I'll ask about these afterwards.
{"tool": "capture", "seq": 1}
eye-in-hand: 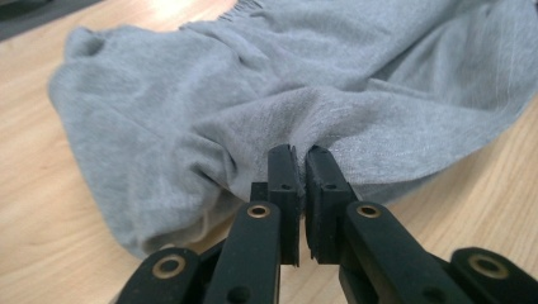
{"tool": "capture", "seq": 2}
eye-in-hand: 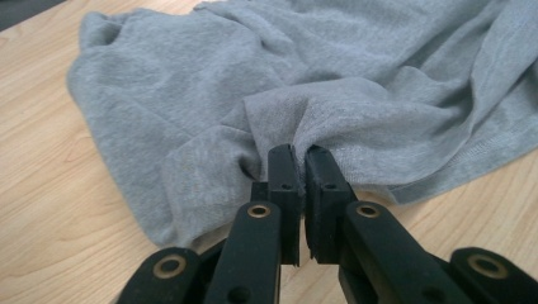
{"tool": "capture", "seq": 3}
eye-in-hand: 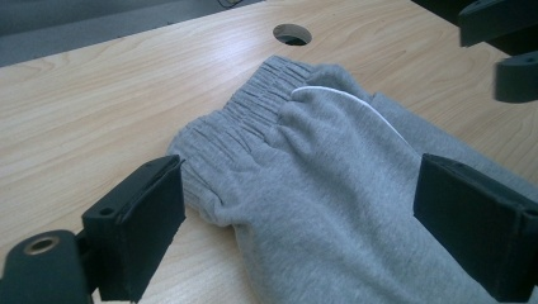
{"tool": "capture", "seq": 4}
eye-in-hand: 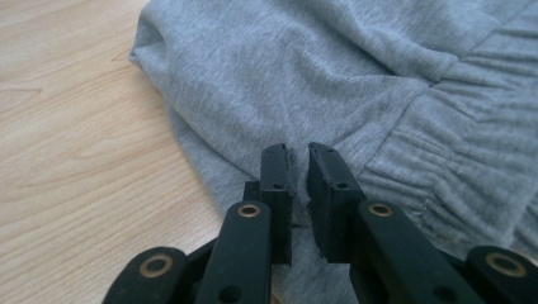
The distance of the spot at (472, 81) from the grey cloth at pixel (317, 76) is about six centimetres.
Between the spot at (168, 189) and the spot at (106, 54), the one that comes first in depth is the spot at (168, 189).
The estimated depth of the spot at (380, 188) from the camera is nine centimetres.
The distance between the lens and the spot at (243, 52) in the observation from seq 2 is nineteen centimetres.
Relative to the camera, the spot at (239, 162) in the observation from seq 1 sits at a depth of fifteen centimetres.
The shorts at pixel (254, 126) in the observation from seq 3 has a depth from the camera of twenty-one centimetres.
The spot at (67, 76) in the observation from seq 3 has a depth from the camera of twenty-six centimetres.
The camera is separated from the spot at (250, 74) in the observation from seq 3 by twenty-nine centimetres.
